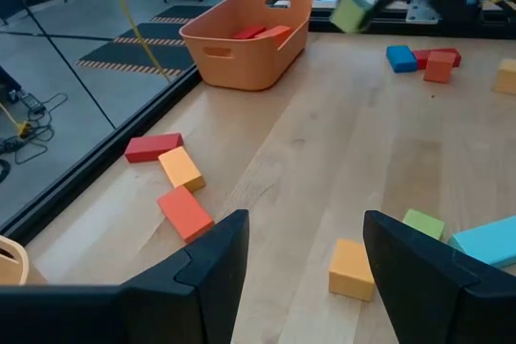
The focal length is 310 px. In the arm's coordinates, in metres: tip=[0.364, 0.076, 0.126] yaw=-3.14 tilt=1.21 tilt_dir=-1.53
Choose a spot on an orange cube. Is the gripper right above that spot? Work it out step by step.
Orange cube: at (352, 269)
Where the gripper would land: below the image
Error right in the image ≈ 0.030 m
Error up in the image ≈ 0.044 m
Image right, in the arm's axes = (cos(yaw), sin(yaw)) = (cos(-3.14), sin(-3.14)) = (-1.000, -0.002)
Image up, in the arm's axes = (-sin(yaw), cos(yaw)) = (0.002, -1.000)
Move = error right * image right + error up * image up = 0.030 * (-1.000, -0.002) + 0.044 * (0.002, -1.000) = (-0.030, -0.044) m
Goal = tip + move = (0.364, 0.076) + (-0.030, -0.044) = (0.334, 0.032) m
Distance to move = sqrt((-0.030)^2 + (-0.044)^2) = 0.053 m
Lined up (within 0.02 m)? 0.053 >= 0.02, so no
